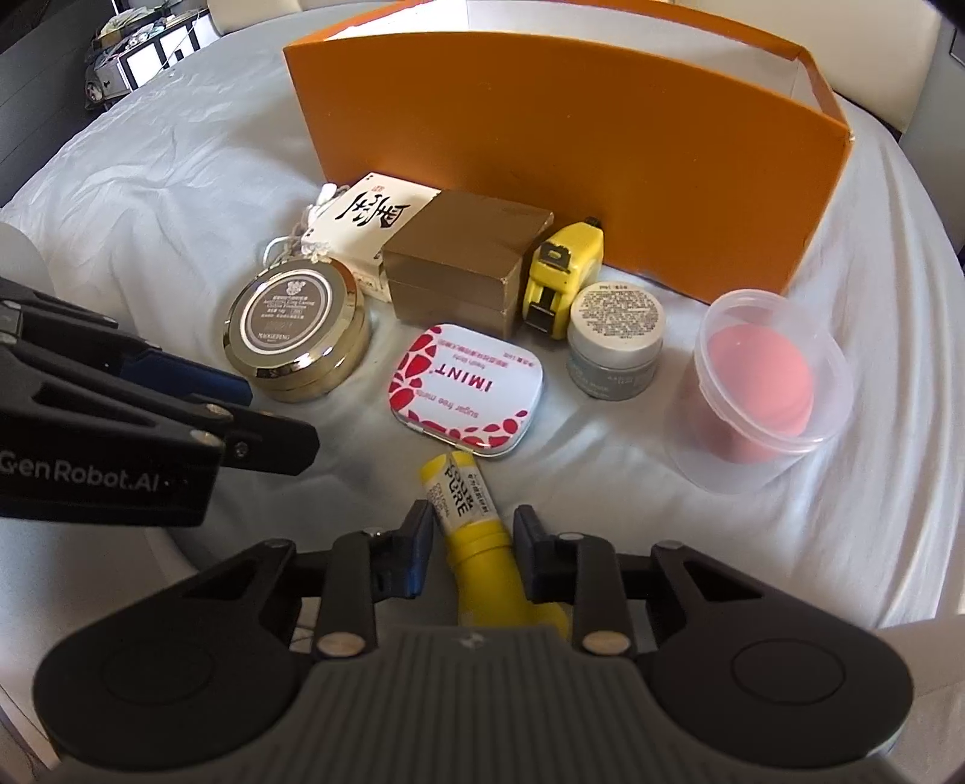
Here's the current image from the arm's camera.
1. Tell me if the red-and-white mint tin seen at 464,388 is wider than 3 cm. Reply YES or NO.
YES.
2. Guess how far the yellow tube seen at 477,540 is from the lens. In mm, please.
The yellow tube seen at 477,540 sits about 126 mm away.
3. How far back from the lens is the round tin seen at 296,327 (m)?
Somewhere near 0.189 m.
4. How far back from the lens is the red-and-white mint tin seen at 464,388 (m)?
0.171 m, roughly.
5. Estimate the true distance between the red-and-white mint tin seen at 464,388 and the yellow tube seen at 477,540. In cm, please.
approx 6.5 cm
